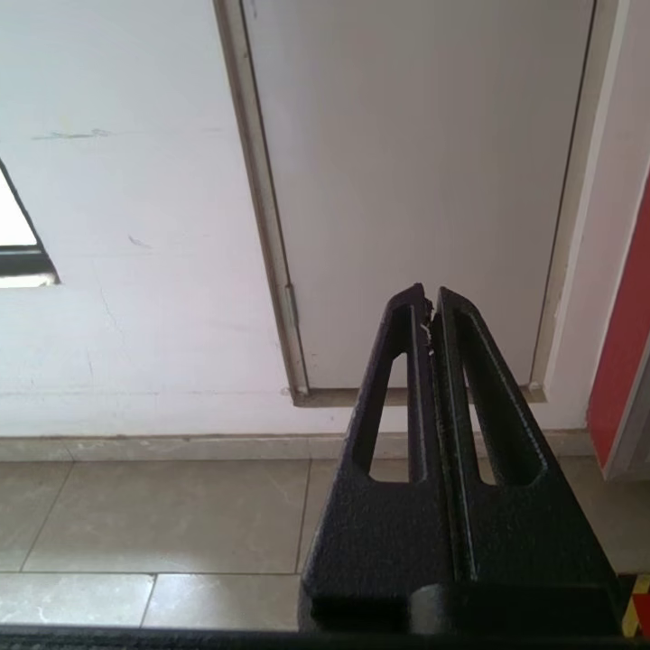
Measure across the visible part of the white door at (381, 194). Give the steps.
Physical size ≈ 49.4 cm
Opposite edges: (275, 194), (560, 194)
Size in the image = 560 − 275 = 285 px
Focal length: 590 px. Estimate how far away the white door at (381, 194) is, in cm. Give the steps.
Depth = focal length × physical size ÷ size in the image = 590 × 49.4 ÷ 285 = 102.3 cm
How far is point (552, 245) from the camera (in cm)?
107.7
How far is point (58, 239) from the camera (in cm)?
107.2
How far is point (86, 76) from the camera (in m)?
0.877
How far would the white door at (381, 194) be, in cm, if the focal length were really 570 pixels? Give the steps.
Depth = focal length × physical size ÷ size in the image = 570 × 49.4 ÷ 285 = 98.8 cm
